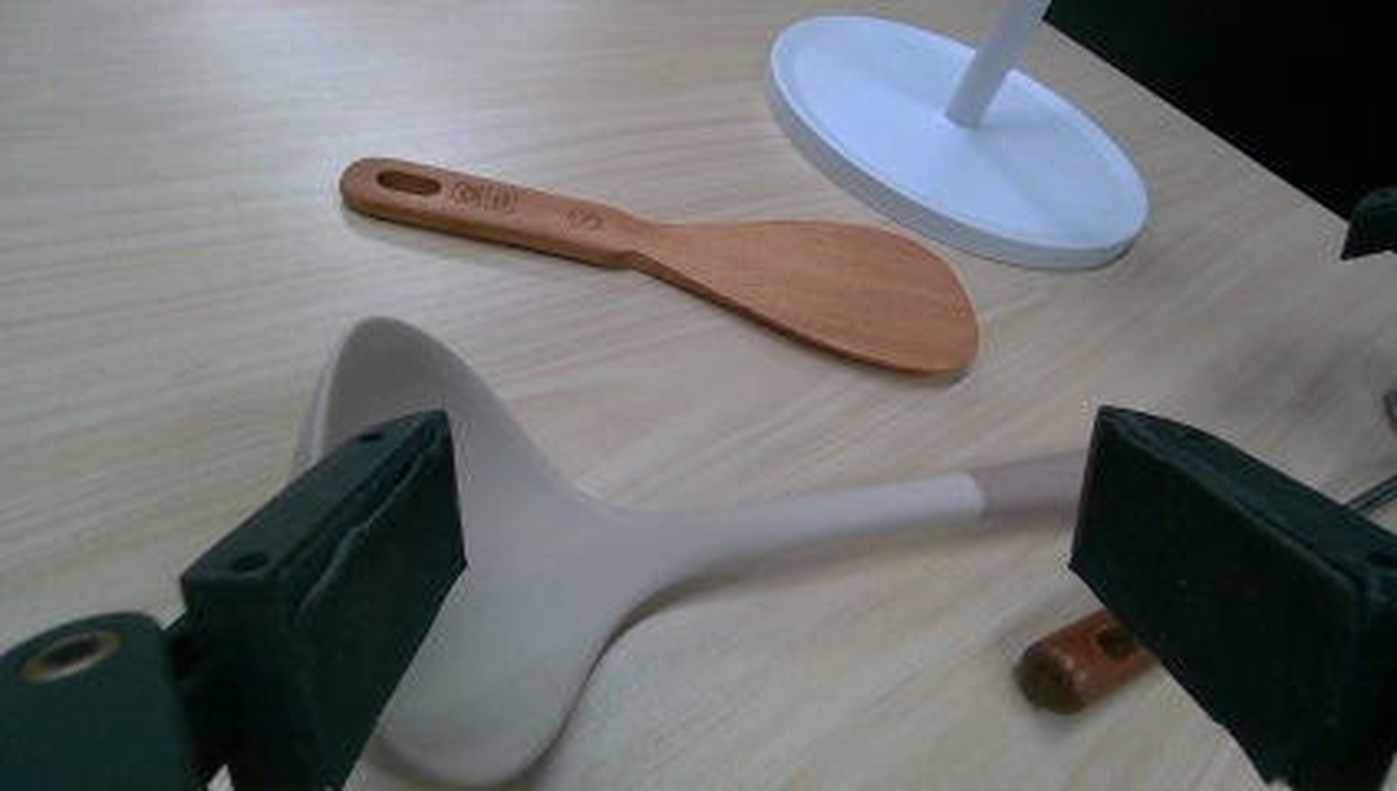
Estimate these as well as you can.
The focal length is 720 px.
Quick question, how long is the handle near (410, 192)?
~9.6 centimetres
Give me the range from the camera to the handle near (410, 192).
~23.4 centimetres
